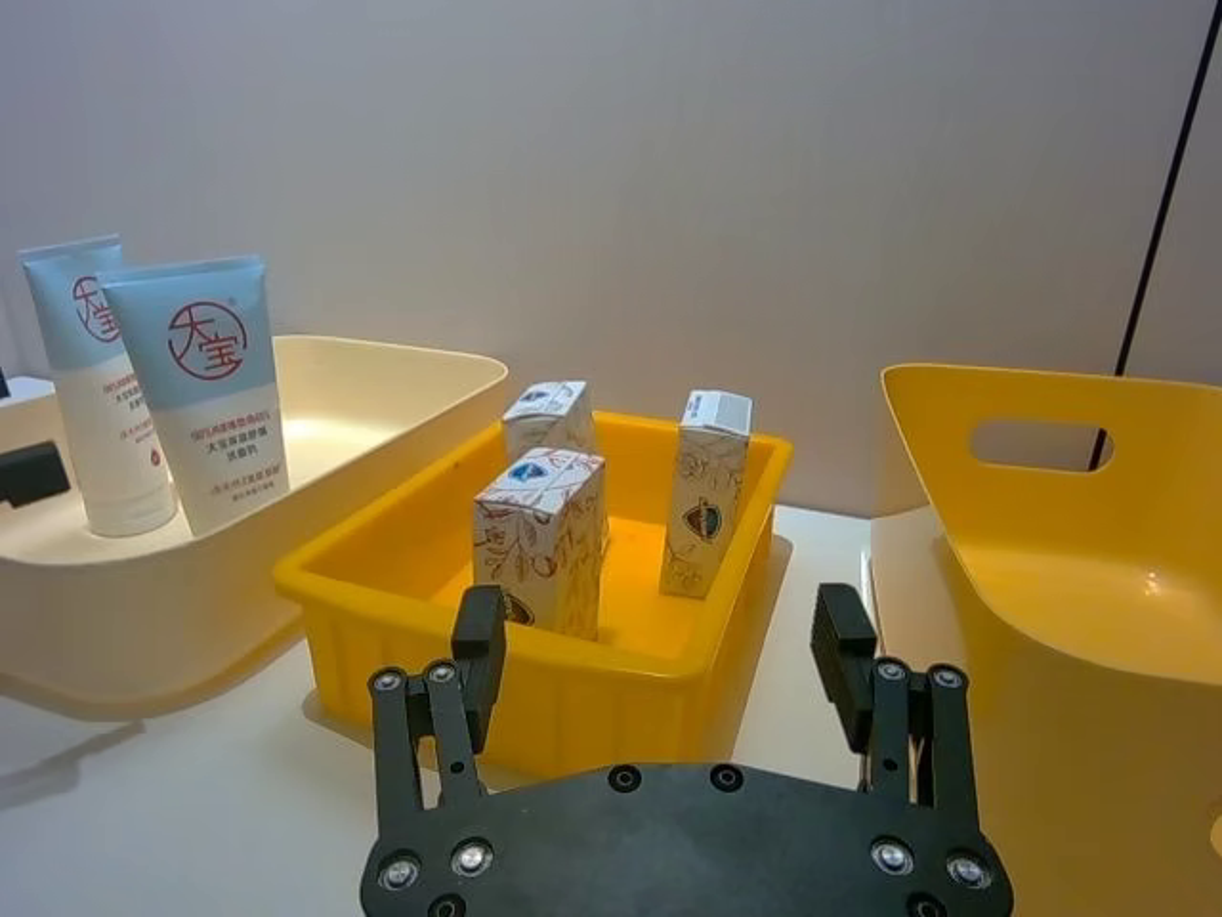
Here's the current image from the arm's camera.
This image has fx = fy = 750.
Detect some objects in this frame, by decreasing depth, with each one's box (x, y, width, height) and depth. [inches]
1. blue and white tube: [19, 235, 159, 302], 17.4 in
2. yellow plastic bin: [873, 365, 349, 552], 16.3 in
3. small patterned box: [502, 380, 96, 82], 14.9 in
4. small patterned box: [661, 392, 91, 206], 14.6 in
5. blue and white tube: [99, 256, 189, 279], 14.3 in
6. cream plastic bin: [0, 336, 508, 380], 12.0 in
7. small patterned box: [474, 447, 131, 193], 11.2 in
8. yellow plastic bin: [275, 413, 517, 363], 9.6 in

